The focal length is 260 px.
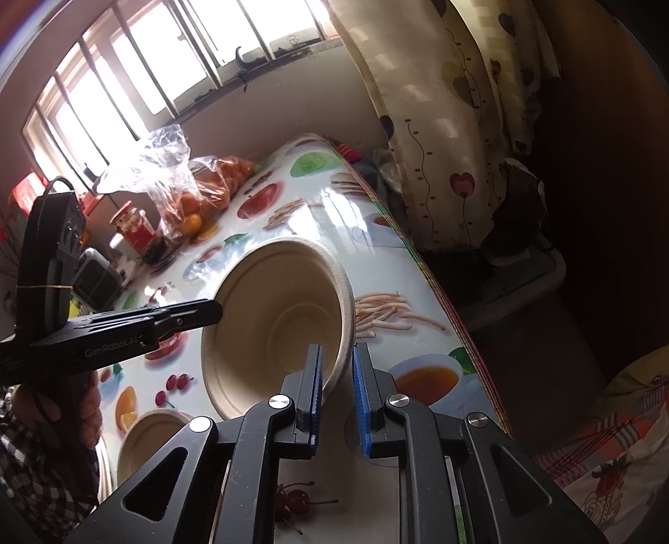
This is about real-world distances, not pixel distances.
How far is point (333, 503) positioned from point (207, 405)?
14.3 cm

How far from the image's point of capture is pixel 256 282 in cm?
19.7

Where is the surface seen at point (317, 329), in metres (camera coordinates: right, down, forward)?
(-0.012, 0.033, 0.190)

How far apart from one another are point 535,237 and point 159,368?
821 mm

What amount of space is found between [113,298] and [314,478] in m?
0.60

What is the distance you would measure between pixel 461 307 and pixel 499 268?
13.8 cm

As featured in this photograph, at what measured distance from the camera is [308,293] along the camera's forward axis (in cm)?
19.5

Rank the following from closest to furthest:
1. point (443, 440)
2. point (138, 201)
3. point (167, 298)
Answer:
point (443, 440) → point (167, 298) → point (138, 201)

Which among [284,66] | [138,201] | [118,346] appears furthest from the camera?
[138,201]

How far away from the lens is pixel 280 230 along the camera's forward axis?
310mm

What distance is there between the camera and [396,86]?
0.29m

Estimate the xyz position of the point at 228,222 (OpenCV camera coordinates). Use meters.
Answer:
(-0.177, -0.105, 0.400)

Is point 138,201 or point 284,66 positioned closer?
point 284,66

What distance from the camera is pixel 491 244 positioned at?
0.49m

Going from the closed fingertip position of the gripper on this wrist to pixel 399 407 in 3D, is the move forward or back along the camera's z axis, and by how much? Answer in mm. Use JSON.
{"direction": "back", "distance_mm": 54}

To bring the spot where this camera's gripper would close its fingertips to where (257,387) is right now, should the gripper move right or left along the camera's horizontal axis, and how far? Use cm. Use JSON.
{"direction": "left", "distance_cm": 5.6}

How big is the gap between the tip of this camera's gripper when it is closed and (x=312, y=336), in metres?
0.06

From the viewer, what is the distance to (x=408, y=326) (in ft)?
0.56

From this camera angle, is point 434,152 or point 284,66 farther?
point 284,66

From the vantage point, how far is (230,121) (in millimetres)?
502

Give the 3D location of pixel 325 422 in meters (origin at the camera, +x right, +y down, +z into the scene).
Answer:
(-0.006, 0.090, 0.153)

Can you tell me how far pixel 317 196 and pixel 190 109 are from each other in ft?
1.66

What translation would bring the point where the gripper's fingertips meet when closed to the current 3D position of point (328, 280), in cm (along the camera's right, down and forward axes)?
(-0.5, -3.9, 4.4)

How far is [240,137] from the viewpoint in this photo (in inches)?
21.07

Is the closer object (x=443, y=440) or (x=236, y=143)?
(x=443, y=440)

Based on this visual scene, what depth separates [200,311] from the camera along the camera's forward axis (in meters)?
0.16

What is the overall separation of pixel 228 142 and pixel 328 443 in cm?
65.8
